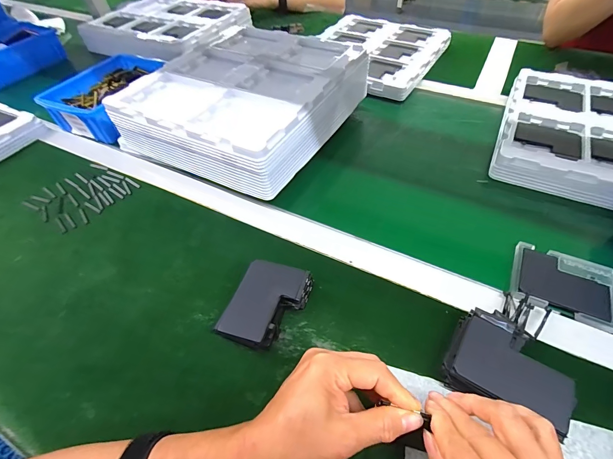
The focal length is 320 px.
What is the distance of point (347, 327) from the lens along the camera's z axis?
0.327m

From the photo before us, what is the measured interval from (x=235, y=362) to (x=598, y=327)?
0.371m

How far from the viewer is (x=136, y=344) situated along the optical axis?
32.9 cm

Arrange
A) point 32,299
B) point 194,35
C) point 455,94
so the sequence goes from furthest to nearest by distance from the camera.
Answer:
point 194,35, point 455,94, point 32,299

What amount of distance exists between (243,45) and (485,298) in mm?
567

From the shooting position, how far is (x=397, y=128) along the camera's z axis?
22.09 inches

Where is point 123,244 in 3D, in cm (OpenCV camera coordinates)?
(-22.6, 2.1, 40.9)

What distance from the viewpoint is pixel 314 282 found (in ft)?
1.179

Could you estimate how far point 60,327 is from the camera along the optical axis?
0.343m

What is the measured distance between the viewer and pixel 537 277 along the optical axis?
34.2 cm

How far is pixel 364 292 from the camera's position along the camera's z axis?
353 mm

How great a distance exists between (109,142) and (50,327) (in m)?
0.340

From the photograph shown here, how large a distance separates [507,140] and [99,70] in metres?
0.707

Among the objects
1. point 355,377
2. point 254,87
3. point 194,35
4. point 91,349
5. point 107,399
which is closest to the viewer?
point 355,377

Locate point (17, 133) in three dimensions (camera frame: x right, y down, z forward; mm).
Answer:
(-463, -152, 547)

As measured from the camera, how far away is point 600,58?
2.228 ft

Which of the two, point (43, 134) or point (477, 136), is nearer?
point (477, 136)

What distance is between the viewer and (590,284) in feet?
1.096

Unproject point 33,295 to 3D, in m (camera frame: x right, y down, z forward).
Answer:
(-0.303, 0.075, 0.369)

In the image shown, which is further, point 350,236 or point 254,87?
point 254,87

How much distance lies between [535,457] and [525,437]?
0.010 m

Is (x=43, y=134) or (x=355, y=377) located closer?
(x=355, y=377)

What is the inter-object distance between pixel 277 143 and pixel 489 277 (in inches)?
13.76
